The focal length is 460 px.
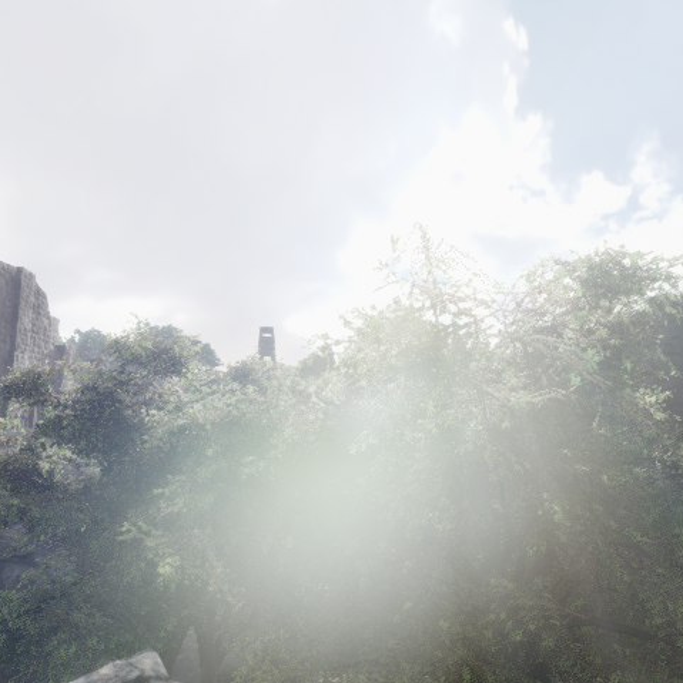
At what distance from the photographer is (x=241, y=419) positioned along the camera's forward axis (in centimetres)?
704

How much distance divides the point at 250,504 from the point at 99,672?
2544 millimetres

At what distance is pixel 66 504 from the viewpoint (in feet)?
30.6

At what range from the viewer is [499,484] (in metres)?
5.00

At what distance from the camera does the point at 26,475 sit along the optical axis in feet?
31.9

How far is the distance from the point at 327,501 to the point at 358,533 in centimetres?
61

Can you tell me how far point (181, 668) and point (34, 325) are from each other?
28.0 metres

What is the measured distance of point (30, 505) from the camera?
9021 mm

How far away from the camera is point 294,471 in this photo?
20.5 ft

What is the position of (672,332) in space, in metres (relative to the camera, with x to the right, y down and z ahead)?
(9.58, -0.21, 12.25)

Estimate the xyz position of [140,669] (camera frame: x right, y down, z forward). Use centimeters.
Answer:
(-141, 236, 330)

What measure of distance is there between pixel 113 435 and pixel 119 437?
0.58ft

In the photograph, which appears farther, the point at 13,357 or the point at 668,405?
the point at 13,357

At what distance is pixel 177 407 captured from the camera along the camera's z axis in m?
11.2

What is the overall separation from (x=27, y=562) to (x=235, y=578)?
13.9 meters

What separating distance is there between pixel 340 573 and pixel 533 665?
356 cm

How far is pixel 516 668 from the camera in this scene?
646cm

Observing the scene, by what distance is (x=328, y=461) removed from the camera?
669 cm

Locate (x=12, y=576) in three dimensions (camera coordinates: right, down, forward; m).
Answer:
(-11.82, 8.66, 17.50)
